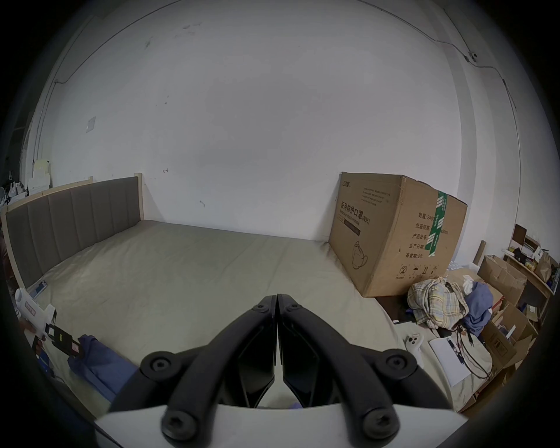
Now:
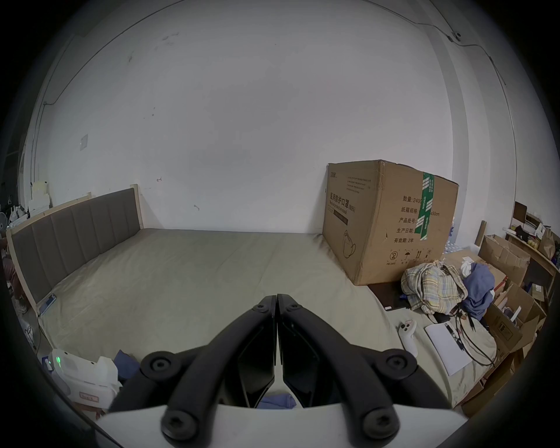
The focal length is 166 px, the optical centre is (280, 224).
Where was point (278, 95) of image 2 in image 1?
[297, 97]
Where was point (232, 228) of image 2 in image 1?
[237, 228]
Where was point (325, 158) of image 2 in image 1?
[338, 166]
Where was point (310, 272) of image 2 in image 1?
[319, 281]
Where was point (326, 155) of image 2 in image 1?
[340, 163]
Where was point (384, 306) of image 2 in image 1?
[392, 319]
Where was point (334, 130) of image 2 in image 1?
[350, 139]
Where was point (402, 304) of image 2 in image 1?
[408, 318]
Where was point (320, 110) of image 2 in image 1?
[339, 117]
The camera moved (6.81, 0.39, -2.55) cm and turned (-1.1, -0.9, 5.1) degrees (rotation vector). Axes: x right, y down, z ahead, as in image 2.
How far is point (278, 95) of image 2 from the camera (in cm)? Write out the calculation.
Match in image 1: (297, 97)
Lens distortion: too large to triangulate
Estimated depth ≈ 88.8 cm
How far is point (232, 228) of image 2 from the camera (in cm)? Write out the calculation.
Match in image 1: (237, 228)
Lens distortion: small
Corrected for the turn = (237, 228) rotated by (1.1, 0.9, -5.1) degrees = (240, 228)
Parallax in x = 240 - 232 = 8 px, too small to triangulate
Estimated depth ≈ 117.7 cm
